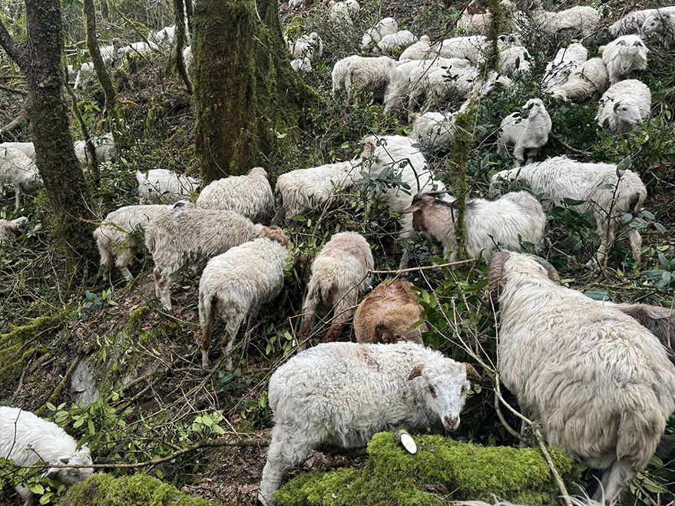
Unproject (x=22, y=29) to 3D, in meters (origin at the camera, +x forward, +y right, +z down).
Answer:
(11.92, -7.90, -5.61)

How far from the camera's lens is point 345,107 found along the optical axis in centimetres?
793

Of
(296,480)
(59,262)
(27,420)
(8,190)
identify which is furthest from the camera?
(8,190)

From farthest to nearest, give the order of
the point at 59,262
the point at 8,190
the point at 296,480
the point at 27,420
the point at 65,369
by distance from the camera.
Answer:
1. the point at 8,190
2. the point at 59,262
3. the point at 65,369
4. the point at 27,420
5. the point at 296,480

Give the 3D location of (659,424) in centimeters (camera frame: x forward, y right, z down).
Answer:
(249, 152, 82)

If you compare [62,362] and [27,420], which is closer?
[27,420]

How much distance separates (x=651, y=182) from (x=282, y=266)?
179 inches

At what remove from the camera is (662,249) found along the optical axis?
15.4 ft

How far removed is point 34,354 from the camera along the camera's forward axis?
600 centimetres

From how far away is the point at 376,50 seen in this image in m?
11.6

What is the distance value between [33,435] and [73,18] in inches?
652

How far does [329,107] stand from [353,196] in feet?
9.89

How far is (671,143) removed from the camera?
614cm

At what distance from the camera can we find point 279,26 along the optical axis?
821 cm

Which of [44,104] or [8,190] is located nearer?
[44,104]

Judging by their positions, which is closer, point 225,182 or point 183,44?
point 225,182

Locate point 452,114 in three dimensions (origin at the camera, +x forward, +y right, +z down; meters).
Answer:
(6.82, 1.53, -1.86)

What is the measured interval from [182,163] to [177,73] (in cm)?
166

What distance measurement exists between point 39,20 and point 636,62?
26.9ft

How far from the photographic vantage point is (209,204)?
5736 millimetres

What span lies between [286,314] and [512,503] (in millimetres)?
3188

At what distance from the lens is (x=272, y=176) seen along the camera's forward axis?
265 inches

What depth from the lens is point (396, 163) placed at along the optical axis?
18.8 ft
